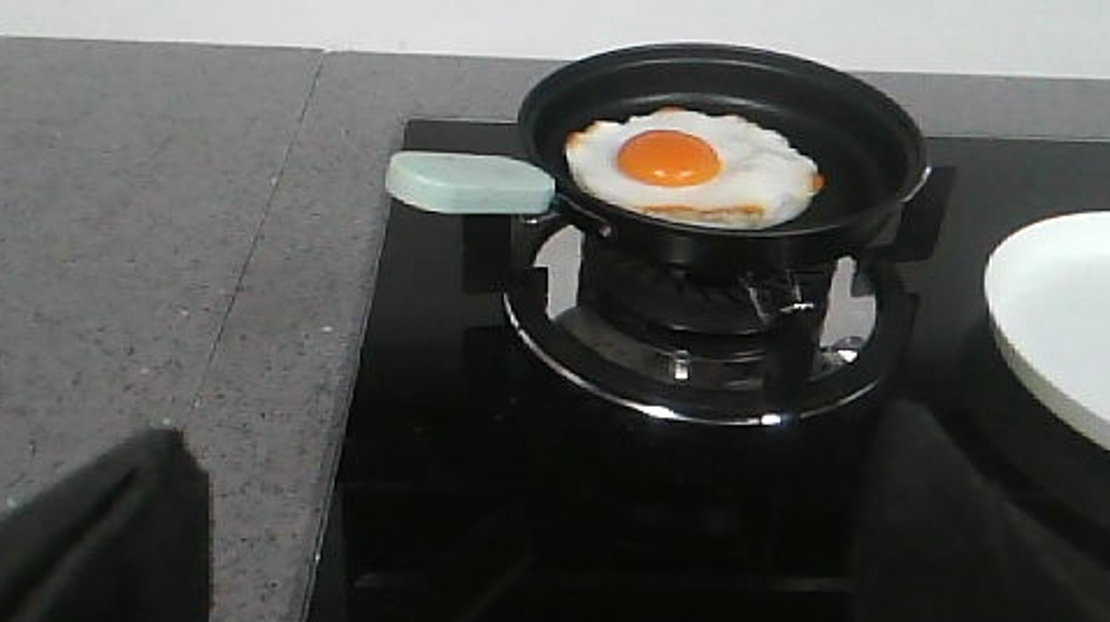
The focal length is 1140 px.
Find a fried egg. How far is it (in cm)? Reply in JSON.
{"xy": [683, 165], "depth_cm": 46.1}
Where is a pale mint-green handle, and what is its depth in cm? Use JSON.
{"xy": [435, 182], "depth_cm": 36.1}
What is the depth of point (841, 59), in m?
0.74
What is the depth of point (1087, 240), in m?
0.54
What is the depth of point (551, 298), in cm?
49.0
